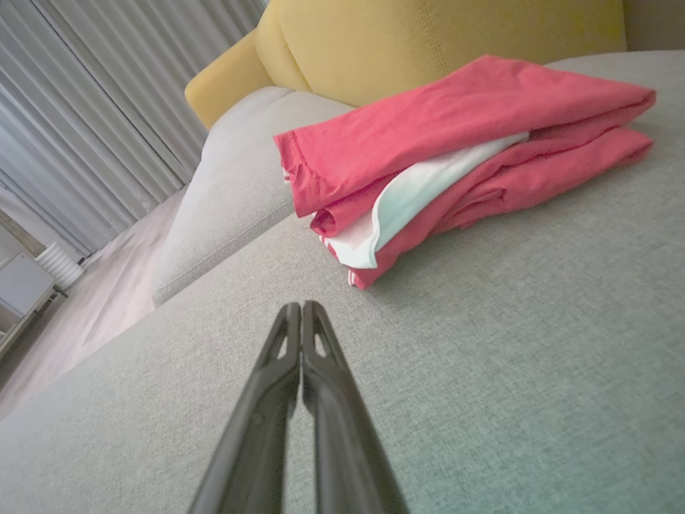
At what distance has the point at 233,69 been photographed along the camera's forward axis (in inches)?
96.57

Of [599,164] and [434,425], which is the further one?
[599,164]

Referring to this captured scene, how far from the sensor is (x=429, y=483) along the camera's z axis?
135mm

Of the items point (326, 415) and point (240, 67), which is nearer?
point (326, 415)

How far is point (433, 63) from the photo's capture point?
21.40 inches

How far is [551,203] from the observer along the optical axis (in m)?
0.217

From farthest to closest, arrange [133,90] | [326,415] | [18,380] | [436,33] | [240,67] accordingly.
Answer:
[133,90] > [240,67] > [18,380] > [436,33] > [326,415]

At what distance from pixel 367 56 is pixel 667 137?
1.897 feet

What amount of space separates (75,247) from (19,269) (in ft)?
4.090

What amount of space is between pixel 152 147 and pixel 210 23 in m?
1.191

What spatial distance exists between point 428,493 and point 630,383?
84 millimetres

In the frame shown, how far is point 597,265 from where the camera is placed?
0.575ft

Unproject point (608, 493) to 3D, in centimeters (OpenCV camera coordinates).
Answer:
(8.6, 7.6, 11.4)

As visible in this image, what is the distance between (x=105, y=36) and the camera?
2802mm

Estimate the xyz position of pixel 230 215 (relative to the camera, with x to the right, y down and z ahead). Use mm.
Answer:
(-201, -74, 615)

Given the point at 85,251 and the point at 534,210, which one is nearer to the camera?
the point at 534,210

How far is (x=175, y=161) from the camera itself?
3340 millimetres

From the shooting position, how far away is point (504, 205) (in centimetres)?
21.4

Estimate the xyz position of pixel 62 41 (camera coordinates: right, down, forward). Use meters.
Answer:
(-2.326, -1.813, 2.724)

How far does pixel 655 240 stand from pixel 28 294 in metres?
3.131

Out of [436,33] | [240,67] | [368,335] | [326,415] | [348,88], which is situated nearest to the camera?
[326,415]

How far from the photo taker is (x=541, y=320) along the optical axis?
167 millimetres
